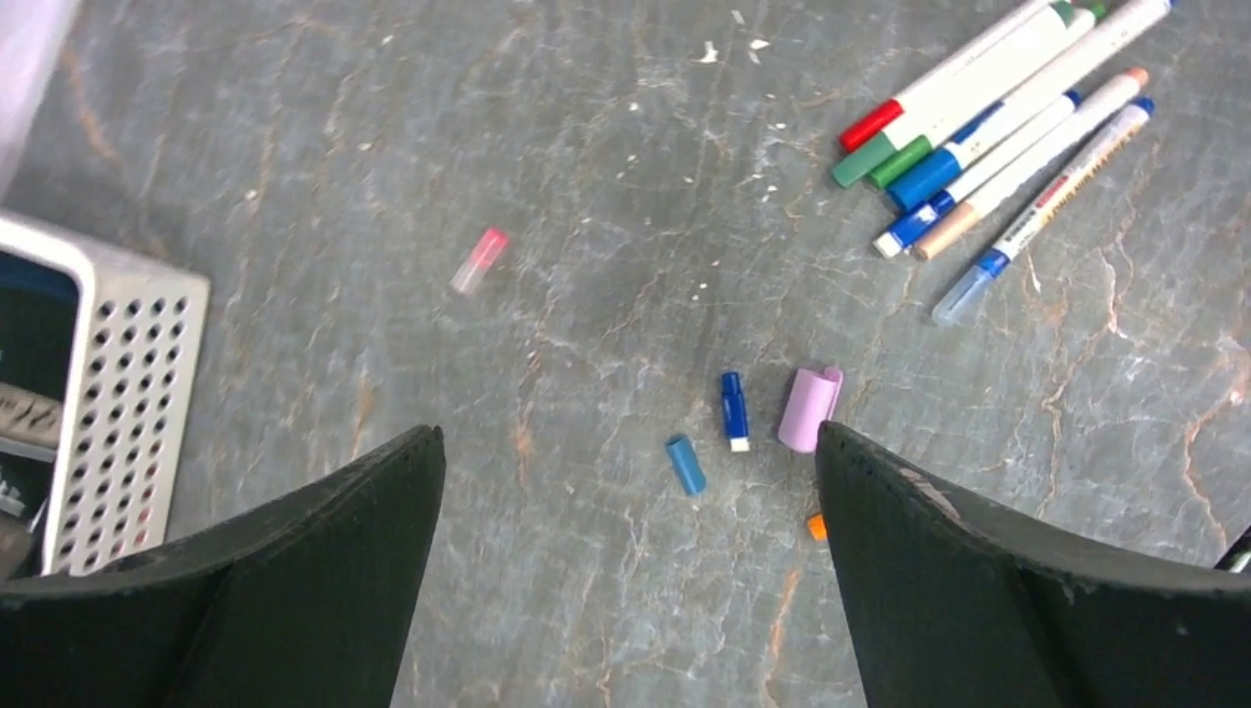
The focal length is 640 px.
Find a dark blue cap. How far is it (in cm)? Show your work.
Location: (732, 409)
Edges: (731, 371), (738, 451)
Apparent span = sqrt((738 - 731)^2 + (451 - 371)^2) = 80 px
Real span ≈ 4.2 cm
Depth = focal length * real span / apparent span = 640 * 4.2 / 80 = 33.6 cm
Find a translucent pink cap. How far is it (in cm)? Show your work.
Location: (478, 261)
Edges: (459, 291), (501, 230)
Apparent span = sqrt((501 - 459)^2 + (291 - 230)^2) = 74 px
Real span ≈ 4.1 cm
Depth = focal length * real span / apparent span = 640 * 4.1 / 74 = 35.5 cm
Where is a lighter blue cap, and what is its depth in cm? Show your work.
Location: (686, 465)
Edges: (674, 436), (698, 494)
Apparent span = sqrt((698 - 674)^2 + (494 - 436)^2) = 63 px
Real span ≈ 3.4 cm
Depth = focal length * real span / apparent span = 640 * 3.4 / 63 = 34.5 cm
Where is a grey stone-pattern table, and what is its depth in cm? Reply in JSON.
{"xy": [369, 133], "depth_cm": 35.9}
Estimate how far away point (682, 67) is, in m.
0.328
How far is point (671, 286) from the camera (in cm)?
34.1
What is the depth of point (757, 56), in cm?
32.1
